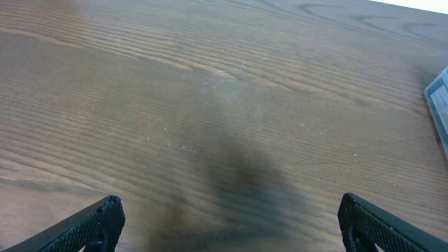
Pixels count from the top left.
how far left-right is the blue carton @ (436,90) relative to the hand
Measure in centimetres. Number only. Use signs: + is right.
28.2
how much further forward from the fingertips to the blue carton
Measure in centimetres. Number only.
22.1
